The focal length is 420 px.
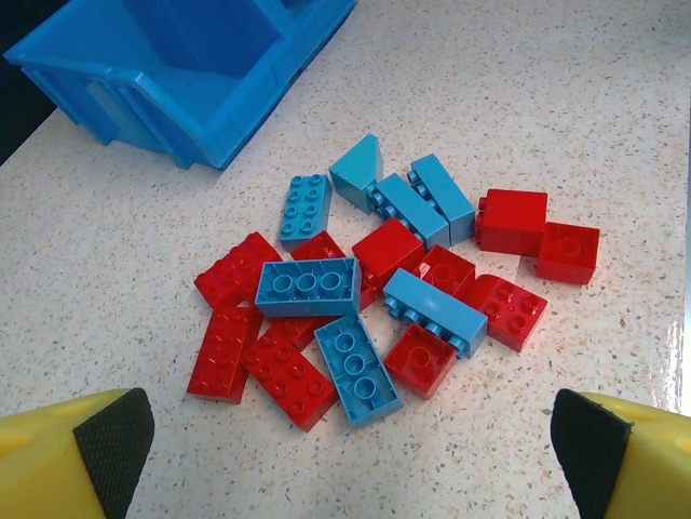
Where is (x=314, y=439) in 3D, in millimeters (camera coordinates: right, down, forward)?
(-19, 112, 260)

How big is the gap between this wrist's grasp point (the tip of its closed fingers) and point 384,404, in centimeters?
15.6

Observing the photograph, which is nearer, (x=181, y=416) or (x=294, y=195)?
(x=181, y=416)

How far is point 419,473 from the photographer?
23.7 centimetres

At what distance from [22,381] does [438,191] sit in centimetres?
36.1

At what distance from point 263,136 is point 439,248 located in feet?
0.77

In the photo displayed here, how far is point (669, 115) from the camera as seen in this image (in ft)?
1.06

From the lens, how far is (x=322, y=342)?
0.895 feet

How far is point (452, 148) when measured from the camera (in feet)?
1.17

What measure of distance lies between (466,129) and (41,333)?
408 millimetres

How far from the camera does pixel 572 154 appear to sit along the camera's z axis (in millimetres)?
325

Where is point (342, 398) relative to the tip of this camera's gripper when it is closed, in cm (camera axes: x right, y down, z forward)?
(-0.3, 4.7, 15.2)

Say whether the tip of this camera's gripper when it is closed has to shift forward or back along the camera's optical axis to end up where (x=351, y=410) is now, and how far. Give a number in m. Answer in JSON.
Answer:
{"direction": "forward", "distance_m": 0.155}

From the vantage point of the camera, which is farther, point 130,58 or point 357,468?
point 130,58

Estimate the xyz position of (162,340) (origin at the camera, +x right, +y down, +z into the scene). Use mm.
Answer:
(-142, 63, 325)

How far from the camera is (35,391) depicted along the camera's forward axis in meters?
0.33

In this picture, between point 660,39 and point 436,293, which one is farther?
point 660,39

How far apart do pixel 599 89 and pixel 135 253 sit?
0.43 meters

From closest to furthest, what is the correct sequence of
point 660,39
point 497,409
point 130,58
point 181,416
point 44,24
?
1. point 497,409
2. point 181,416
3. point 660,39
4. point 44,24
5. point 130,58

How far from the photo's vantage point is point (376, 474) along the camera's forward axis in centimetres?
24.2

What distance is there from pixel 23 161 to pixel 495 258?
1.831 feet

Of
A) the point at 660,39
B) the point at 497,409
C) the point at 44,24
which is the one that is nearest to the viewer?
the point at 497,409

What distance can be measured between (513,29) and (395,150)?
0.19 meters

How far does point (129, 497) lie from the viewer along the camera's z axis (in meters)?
0.09

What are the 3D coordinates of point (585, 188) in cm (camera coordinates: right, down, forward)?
(17.7, -5.2, 30.7)

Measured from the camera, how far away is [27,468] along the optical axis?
6.0cm

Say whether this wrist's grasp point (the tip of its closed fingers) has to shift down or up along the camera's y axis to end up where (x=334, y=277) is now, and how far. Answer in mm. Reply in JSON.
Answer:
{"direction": "up", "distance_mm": 23}
